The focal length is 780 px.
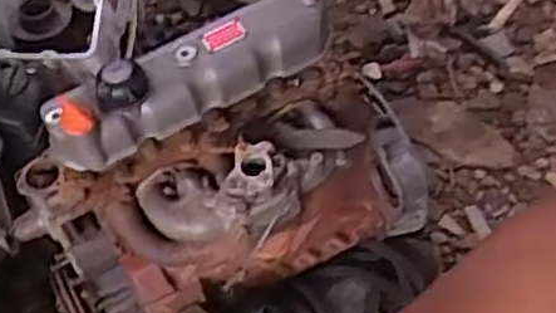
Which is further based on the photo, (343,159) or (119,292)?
(119,292)

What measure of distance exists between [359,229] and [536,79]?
28.86 inches

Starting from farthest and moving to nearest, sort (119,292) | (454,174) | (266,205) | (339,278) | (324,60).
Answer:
(454,174) → (339,278) → (119,292) → (324,60) → (266,205)

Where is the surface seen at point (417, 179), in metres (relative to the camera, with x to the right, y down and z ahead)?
(0.241, 0.041, 1.419)

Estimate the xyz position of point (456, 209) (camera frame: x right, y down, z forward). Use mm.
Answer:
(384, 117, 1778)

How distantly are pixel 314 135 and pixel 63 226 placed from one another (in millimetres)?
401

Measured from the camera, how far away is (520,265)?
442 mm

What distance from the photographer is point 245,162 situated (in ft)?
3.62

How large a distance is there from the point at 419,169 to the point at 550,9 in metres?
0.91

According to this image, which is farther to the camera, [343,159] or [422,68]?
[422,68]

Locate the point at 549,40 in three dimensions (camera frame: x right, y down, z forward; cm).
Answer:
(66.2, -28.5, 205.5)

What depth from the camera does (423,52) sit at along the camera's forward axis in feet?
6.61

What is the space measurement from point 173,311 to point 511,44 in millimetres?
1149

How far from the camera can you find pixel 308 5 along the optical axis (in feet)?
3.94

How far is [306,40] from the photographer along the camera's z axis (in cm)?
121.1

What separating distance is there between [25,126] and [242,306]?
1.779 ft

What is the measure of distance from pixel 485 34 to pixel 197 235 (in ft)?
3.91

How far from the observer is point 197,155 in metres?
1.18

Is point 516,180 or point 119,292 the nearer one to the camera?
point 119,292

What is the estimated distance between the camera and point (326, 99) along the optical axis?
4.015 feet

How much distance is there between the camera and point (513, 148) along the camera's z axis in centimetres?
185.5

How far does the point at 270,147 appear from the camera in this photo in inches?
43.64

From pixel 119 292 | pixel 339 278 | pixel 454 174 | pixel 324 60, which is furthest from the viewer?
pixel 454 174
